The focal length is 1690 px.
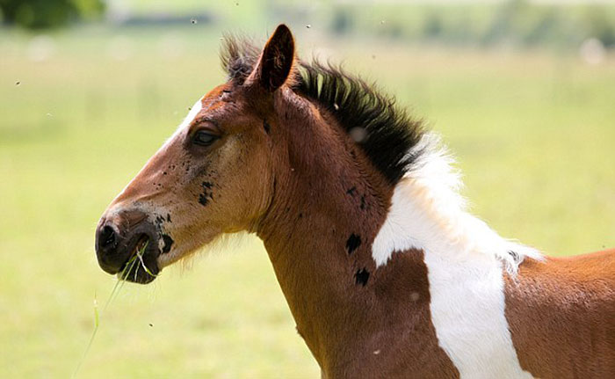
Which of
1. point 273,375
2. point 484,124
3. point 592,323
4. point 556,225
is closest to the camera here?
point 592,323

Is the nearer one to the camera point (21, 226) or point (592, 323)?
point (592, 323)

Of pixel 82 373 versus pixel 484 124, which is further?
pixel 484 124

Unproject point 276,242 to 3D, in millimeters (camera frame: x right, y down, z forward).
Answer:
(-147, 249, 7988)

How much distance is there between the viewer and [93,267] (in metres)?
24.6

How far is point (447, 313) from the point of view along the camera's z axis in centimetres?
725

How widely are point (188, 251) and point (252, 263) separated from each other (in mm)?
16797

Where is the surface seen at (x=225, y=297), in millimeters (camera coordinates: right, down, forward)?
(-1015, 1335, 20922)

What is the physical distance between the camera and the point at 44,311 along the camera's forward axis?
2023cm

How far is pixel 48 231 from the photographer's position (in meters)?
29.4

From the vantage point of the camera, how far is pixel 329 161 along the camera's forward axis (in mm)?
7824

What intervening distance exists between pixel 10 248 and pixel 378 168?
19.9m

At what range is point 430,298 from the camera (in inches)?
289

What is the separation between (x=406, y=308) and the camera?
7.36 meters

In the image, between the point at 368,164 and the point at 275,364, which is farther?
the point at 275,364

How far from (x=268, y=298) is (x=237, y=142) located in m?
12.9

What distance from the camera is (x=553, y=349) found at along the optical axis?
275 inches

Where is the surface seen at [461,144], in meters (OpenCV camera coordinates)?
(4.28, -1.24, 47.03)

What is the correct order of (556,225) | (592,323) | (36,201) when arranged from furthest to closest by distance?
(36,201) > (556,225) > (592,323)

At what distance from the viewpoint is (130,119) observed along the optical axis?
68250 mm

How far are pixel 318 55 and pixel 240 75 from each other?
1.78 ft

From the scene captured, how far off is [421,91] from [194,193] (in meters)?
71.4

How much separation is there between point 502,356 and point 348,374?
0.70 metres
